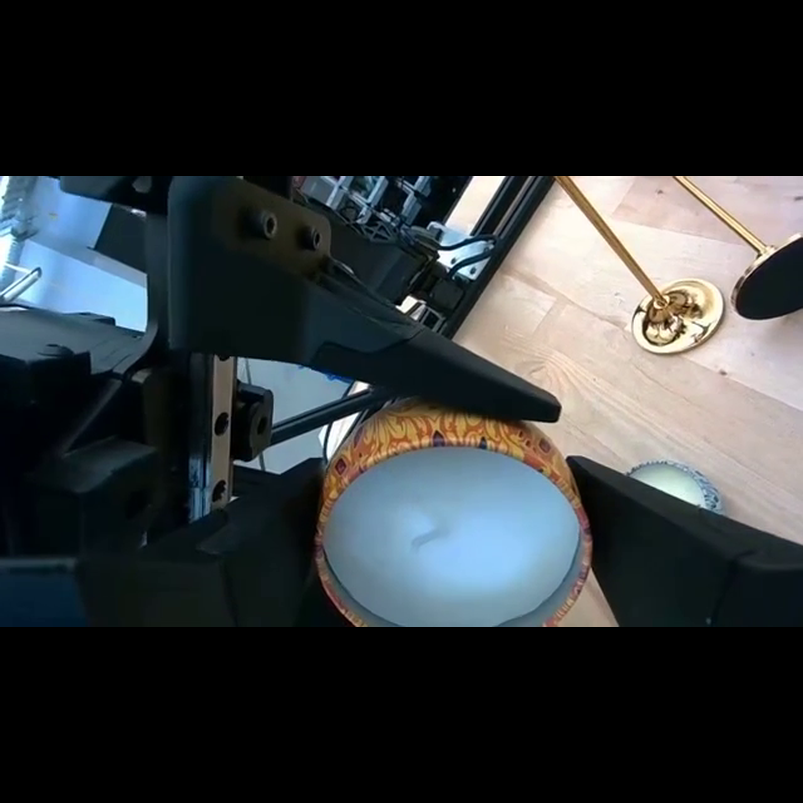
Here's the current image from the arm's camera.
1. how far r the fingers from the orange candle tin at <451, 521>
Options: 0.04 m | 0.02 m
0.02 m
